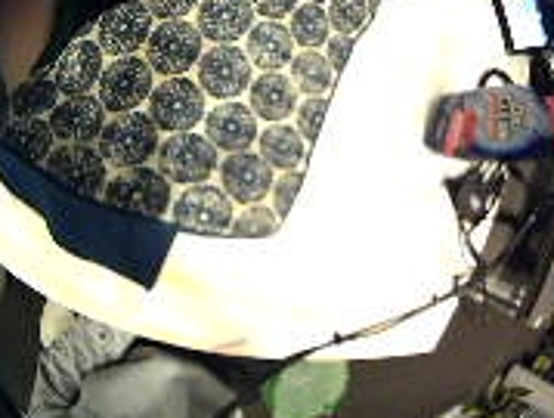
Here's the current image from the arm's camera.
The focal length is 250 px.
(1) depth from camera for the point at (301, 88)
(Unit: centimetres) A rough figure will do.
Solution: Approximately 18 centimetres.
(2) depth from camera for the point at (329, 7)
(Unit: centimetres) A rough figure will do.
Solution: Approximately 16 centimetres.
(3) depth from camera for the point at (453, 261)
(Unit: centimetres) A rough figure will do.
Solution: Approximately 30 centimetres.
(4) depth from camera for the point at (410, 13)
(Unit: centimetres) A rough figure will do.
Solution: Approximately 20 centimetres.
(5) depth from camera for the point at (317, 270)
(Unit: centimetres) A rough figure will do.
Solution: Approximately 24 centimetres.
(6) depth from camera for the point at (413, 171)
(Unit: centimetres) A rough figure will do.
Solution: Approximately 24 centimetres.
